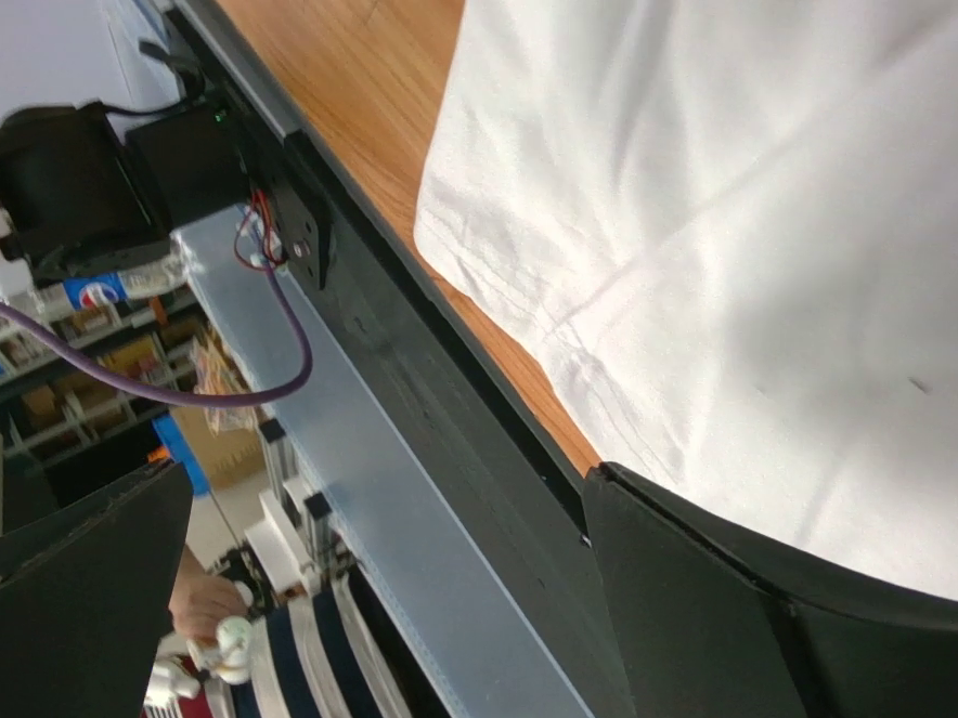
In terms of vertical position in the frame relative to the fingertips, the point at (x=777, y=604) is further down.
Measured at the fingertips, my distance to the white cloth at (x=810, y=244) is 0.098 m.
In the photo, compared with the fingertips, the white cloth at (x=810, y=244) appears higher.
